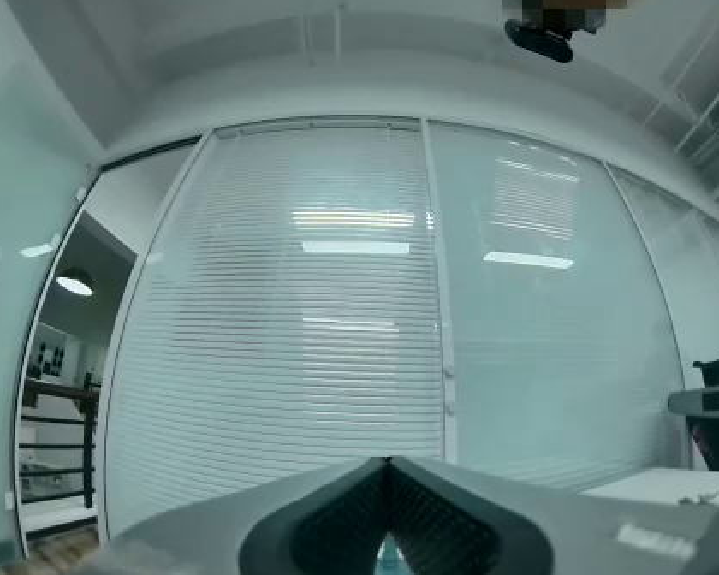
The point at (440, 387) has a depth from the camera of 619 millimetres.
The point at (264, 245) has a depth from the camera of 840 millimetres.
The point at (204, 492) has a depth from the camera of 504 millimetres.
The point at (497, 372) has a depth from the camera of 627 millimetres.
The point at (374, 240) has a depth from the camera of 831 millimetres.
